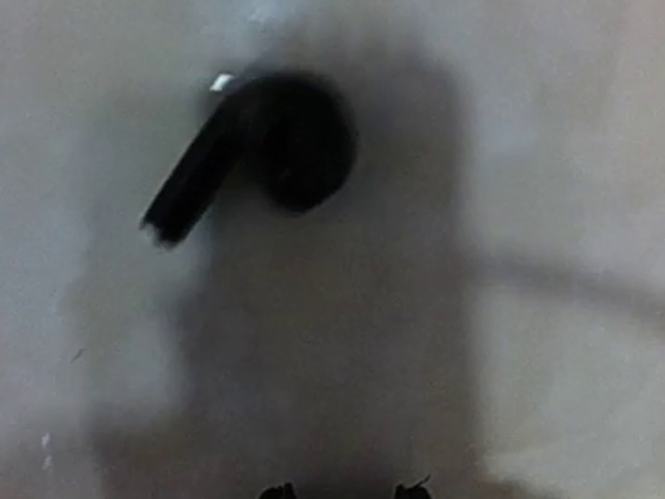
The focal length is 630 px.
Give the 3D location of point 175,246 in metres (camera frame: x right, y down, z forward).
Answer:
(-0.022, 0.000, 0.088)

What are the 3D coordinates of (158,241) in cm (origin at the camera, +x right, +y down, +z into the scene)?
(-2.4, -0.1, 8.6)

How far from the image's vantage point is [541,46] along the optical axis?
0.279 ft

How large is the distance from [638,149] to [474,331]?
0.04m

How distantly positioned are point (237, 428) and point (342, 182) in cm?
4.2

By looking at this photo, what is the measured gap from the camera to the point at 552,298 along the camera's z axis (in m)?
0.09

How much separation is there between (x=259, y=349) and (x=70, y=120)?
1.72 inches

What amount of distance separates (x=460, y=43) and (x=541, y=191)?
2.5 centimetres

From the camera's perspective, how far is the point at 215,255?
89 mm

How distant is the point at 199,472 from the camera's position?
97 millimetres

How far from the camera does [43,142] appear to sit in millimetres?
84

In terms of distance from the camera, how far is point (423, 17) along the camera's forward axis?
0.08 meters

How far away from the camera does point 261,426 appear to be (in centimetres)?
9.5

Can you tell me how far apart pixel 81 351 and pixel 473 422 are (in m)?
0.06

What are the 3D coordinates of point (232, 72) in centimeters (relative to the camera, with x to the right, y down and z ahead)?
(-1.4, -2.4, 8.3)

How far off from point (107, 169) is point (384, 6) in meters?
0.05

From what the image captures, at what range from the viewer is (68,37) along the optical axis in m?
0.08

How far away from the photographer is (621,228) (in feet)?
0.30
